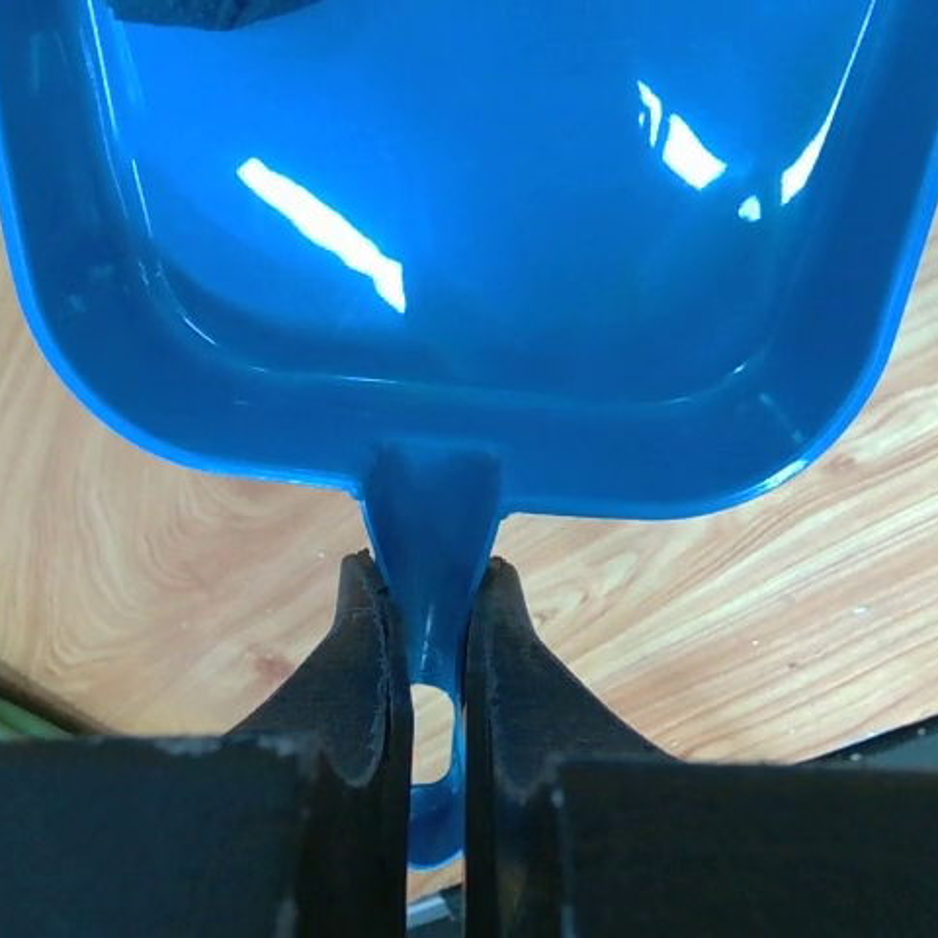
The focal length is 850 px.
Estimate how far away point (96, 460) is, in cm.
24.8
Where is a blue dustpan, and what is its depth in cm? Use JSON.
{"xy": [468, 255], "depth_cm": 12.6}
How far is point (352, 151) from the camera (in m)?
0.121
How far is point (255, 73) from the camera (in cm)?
11.7
